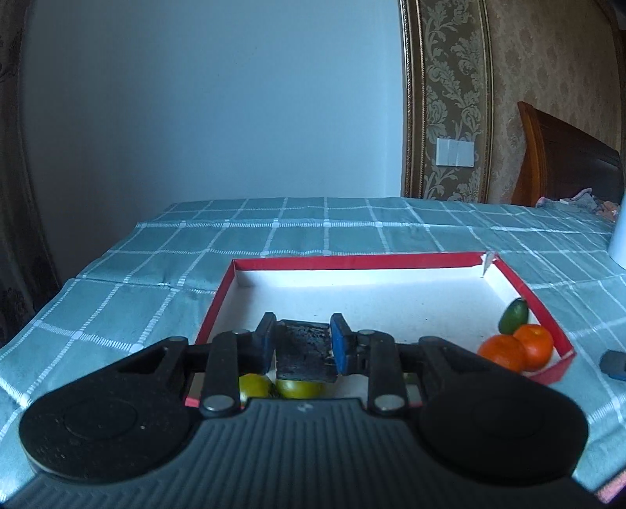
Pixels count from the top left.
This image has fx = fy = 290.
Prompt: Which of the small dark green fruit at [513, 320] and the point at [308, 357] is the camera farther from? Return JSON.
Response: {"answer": "small dark green fruit at [513, 320]"}

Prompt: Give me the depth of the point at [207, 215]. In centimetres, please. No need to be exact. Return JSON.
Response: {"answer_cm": 58}

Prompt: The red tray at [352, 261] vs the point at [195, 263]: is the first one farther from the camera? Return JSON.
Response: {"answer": false}

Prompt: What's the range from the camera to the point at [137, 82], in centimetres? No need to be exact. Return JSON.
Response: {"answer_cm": 64}

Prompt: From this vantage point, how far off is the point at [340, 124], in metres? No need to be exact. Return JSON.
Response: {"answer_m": 0.81}

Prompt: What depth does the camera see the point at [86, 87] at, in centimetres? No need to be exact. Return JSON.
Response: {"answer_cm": 59}

